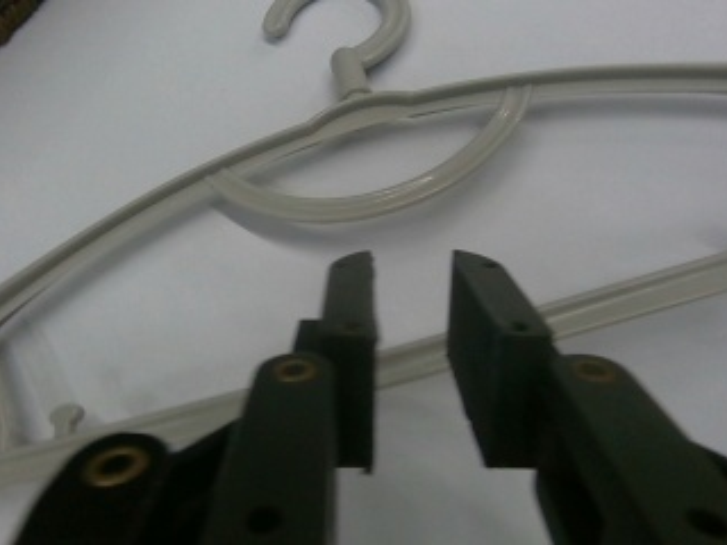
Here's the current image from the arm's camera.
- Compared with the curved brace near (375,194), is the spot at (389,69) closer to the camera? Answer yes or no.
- No
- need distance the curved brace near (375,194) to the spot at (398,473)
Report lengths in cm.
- Roughly 9.1 centimetres
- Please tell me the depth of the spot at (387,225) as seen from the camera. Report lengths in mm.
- Roughly 183 millimetres
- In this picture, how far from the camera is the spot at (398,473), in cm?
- Roughly 15.4 centimetres
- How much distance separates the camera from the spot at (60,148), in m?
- Roughly 0.217 metres
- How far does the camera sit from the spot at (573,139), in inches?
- Roughly 7.2 inches
